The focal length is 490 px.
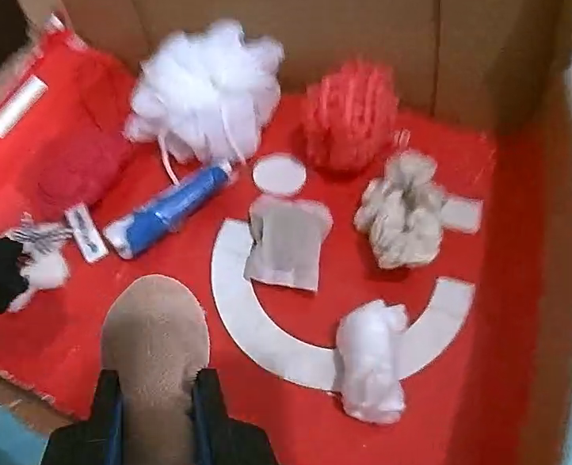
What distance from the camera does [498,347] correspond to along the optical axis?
0.678ft

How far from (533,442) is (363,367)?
3.03 inches

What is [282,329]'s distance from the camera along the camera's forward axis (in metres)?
0.228

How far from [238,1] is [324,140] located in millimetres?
109

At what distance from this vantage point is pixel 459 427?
0.191 metres

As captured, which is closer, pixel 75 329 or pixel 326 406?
pixel 326 406

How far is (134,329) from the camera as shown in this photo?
0.115m

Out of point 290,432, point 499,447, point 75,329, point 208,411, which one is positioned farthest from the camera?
point 75,329

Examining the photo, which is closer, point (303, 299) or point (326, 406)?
point (326, 406)

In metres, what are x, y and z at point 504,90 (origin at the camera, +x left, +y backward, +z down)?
(-0.137, -0.269, -0.084)

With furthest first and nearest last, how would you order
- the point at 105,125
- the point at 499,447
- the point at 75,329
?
the point at 105,125
the point at 75,329
the point at 499,447

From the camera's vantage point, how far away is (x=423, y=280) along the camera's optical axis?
240 millimetres

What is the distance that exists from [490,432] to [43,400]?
19.8cm

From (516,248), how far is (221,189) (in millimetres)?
168

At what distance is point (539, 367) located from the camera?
0.169 m

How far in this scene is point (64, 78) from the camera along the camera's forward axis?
1.094ft

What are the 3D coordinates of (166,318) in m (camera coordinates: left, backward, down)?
(0.029, -0.118, 0.021)

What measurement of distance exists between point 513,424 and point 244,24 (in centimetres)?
27.0

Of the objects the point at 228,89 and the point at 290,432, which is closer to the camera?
the point at 290,432

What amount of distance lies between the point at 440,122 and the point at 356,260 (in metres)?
0.122

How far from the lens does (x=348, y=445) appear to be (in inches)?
7.53

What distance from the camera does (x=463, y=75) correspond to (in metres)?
0.274

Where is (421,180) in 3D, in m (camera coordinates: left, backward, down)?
(-0.072, -0.249, -0.027)
